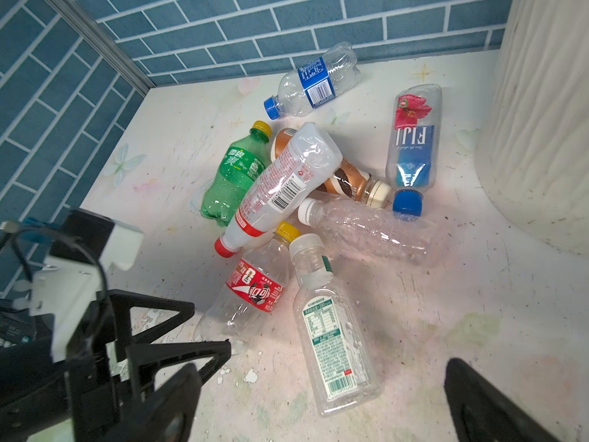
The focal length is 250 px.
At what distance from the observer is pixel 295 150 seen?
0.881 ft

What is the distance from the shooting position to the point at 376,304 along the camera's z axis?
10.51 inches

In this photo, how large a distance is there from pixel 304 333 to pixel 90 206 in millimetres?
564

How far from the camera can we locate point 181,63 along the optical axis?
0.631 metres

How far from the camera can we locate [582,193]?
6.34 inches

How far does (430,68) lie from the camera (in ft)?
1.226

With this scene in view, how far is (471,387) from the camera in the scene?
7.0 cm

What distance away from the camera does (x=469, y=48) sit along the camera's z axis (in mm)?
370

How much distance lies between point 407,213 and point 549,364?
174 mm

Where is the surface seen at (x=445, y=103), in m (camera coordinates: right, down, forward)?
(0.215, -0.155, 0.339)

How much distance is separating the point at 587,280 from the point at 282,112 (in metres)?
0.431

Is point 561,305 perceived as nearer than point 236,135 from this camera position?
Yes

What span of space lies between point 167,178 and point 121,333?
0.362m

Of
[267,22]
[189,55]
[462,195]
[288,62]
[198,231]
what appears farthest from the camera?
[189,55]

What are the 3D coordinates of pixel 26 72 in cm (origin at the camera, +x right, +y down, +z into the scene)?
(-50.7, -26.4, 54.7)

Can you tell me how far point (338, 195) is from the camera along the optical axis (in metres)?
0.314

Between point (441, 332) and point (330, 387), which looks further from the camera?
point (441, 332)

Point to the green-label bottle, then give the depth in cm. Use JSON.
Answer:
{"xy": [332, 332], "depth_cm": 21.7}
